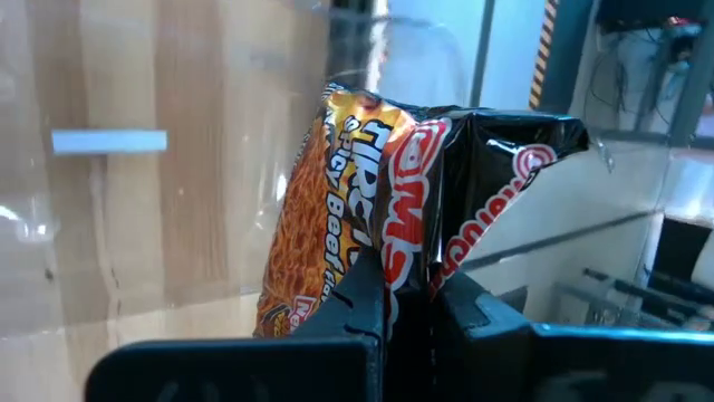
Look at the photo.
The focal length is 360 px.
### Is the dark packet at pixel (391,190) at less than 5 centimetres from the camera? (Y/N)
N.

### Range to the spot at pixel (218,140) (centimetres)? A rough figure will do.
20 centimetres.

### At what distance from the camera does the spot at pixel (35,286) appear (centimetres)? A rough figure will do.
17 centimetres.

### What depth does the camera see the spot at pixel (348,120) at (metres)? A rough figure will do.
0.12 metres.

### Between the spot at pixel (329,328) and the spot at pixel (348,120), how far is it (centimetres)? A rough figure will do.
8 centimetres.

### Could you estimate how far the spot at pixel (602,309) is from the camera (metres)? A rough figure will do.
2.77 metres.

